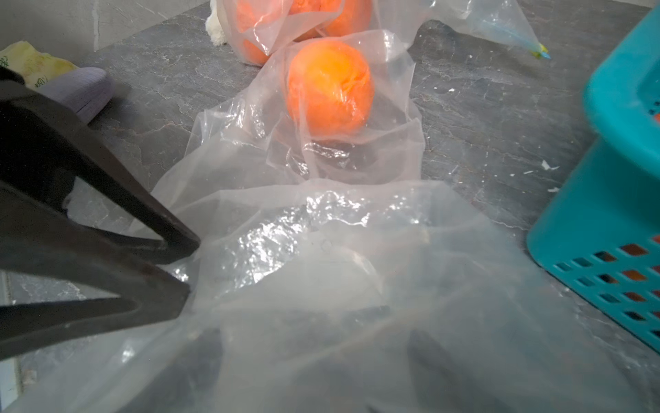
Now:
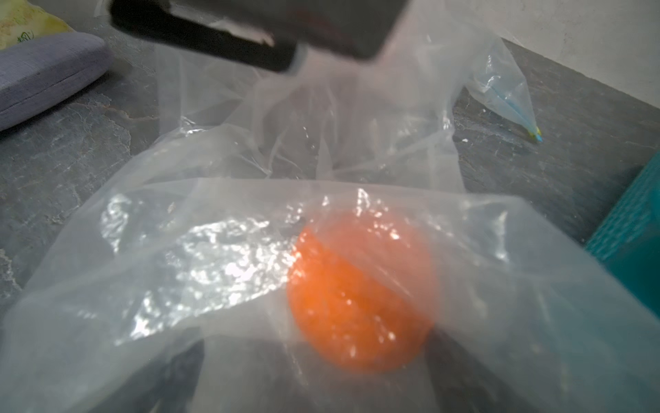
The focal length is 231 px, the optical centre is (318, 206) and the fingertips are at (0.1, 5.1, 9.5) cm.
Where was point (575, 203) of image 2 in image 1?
[571, 129]
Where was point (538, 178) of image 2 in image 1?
[531, 111]
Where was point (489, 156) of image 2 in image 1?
[477, 100]
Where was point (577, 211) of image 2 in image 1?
[574, 136]
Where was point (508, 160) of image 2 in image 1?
[498, 100]
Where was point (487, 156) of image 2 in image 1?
[475, 101]
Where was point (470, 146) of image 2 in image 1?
[457, 94]
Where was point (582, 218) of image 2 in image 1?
[580, 142]
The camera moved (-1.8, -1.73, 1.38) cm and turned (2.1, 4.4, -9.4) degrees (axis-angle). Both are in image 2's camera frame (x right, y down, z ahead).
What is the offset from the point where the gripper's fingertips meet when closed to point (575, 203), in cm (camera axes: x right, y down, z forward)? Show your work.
Match in image 1: (571, 129)
Lens distortion: small
With the camera's turn undone = (571, 129) rotated by (-2.1, -4.4, 9.4) degrees = (541, 181)
Parallax in x = 541 - 575 = -34 px
Pixels from centre = 541 - 318 = 223 px
Depth = (focal length * move right - pixels from centre * move ahead) / parallax = (231 * (-1.8) - 223 * 1.38) / (-34) = (-415.8 - 307.74) / (-34) = -723.54 / (-34) = 21.3 cm
Right of the camera = (x - centre x) * depth / focal length = (575 - 318) * 21.3 / 231 = 23.7 cm
Down from the camera = (y - centre y) * depth / focal length = (203 - 206) * 21.3 / 231 = -0.3 cm
Offset = (right, down, depth) - fingertips = (23.7, -0.3, 21.3) - (0.1, 5.1, 9.5) = (23.6, -5.4, 11.8) cm
Between the fingers? no
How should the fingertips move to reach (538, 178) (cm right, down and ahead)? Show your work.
Match in image 1: (531, 111)
Lens distortion: small
With the camera's turn undone = (531, 111) rotated by (-2.1, -4.4, 9.4) degrees = (509, 158)
Parallax in x = 509 - 538 = -29 px
Pixels from centre = 509 - 318 = 191 px
Depth = (focal length * move right - pixels from centre * move ahead) / parallax = (231 * (-1.8) - 191 * 1.38) / (-29) = (-415.8 - 263.58) / (-29) = -679.38 / (-29) = 23.4 cm
Right of the camera ~ 22.4 cm
Down from the camera ~ -2.7 cm
Offset = (right, down, depth) - fingertips = (22.4, -2.7, 23.4) - (0.1, 5.1, 9.5) = (22.3, -7.8, 13.9) cm
Between the fingers? no
